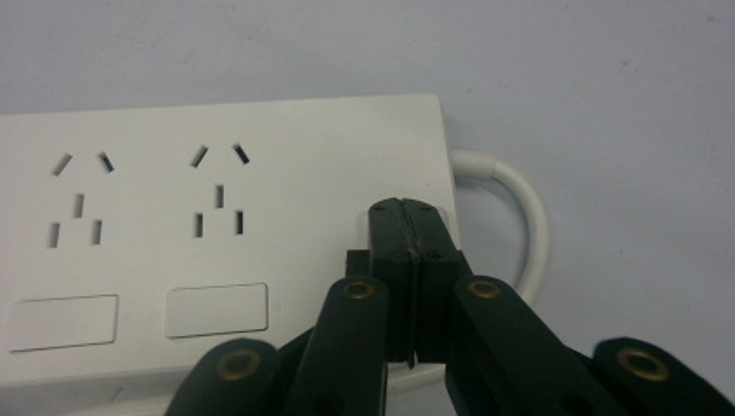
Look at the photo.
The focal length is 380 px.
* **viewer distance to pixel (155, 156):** 12.4 cm
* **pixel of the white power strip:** (226, 234)
